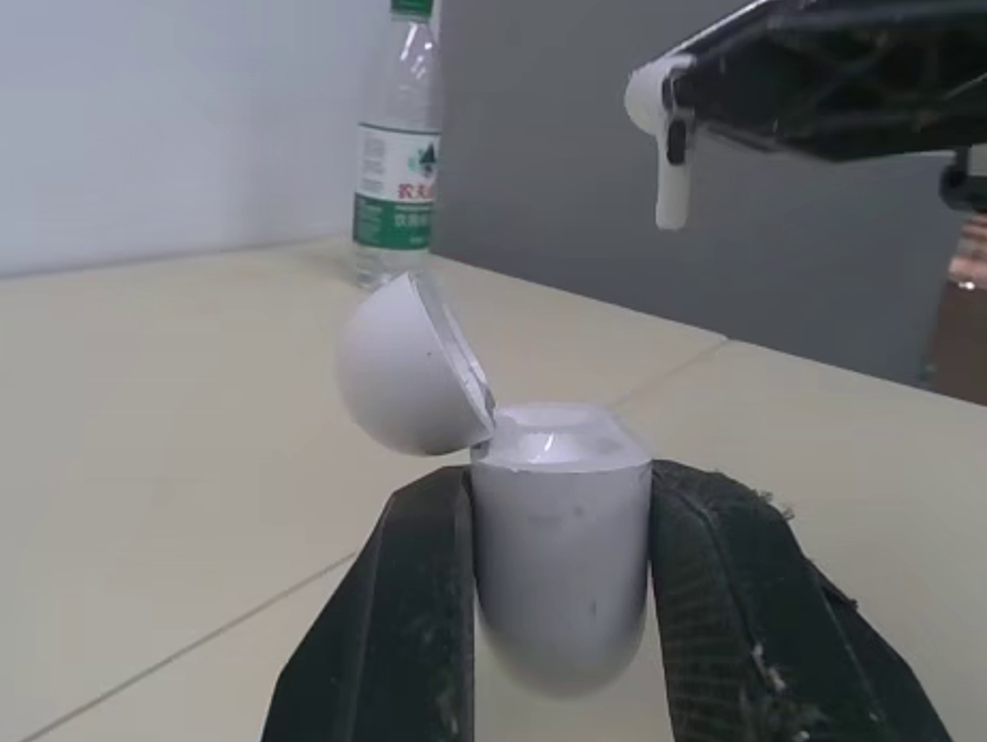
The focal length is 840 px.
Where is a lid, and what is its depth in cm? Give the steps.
Position in the image: (411, 375)
Edge pixels: (370, 299), (446, 452)
Span in pixels = √((446 − 370)² + (452 − 299)²) = 171 px
True span ≈ 1.9 cm
Depth = focal length × true span ÷ span in pixels = 840 × 1.9 ÷ 171 = 9.3 cm
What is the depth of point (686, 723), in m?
0.07
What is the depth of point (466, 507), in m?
0.09
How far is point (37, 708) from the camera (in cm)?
22.6
